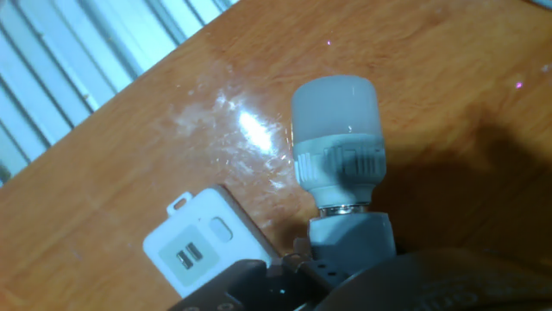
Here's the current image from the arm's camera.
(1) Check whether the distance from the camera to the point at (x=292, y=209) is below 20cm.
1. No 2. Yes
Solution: 1
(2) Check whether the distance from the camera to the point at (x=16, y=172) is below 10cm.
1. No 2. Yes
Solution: 1
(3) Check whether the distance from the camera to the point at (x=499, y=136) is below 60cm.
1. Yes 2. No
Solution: 1
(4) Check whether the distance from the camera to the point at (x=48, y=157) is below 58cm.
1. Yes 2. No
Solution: 1
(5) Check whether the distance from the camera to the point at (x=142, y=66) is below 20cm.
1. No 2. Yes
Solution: 1
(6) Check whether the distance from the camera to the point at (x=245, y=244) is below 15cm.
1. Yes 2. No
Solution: 2
